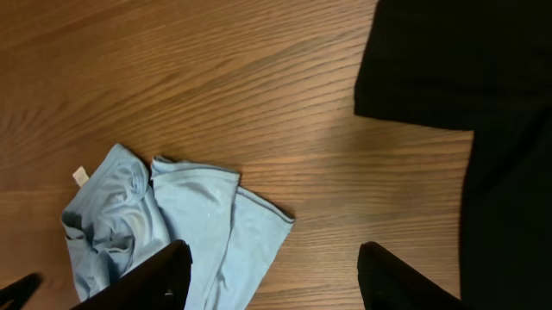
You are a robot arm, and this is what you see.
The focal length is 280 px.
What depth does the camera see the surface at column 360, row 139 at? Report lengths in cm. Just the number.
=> 29.1
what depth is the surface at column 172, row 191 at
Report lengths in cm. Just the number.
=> 36.8
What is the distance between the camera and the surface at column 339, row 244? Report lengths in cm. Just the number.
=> 32.2
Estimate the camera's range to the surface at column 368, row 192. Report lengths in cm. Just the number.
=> 30.0
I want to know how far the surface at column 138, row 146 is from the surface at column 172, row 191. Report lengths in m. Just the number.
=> 0.076
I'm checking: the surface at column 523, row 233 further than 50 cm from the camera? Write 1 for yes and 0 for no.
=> 0
